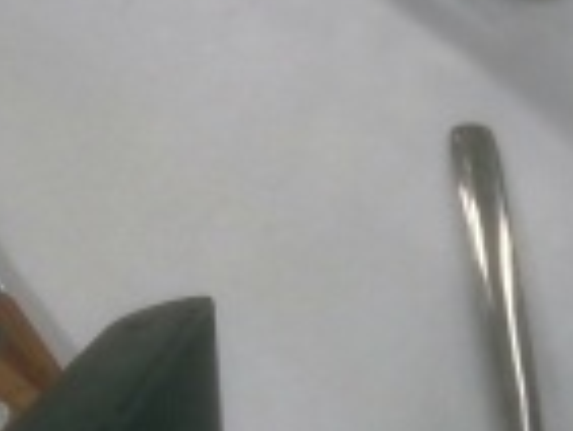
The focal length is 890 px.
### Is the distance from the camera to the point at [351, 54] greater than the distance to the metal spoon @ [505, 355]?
Yes.

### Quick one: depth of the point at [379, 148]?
~7.8 inches.

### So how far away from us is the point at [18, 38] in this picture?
~9.1 inches.

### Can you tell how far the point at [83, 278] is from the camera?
~7.7 inches.

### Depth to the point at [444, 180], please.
~7.5 inches.

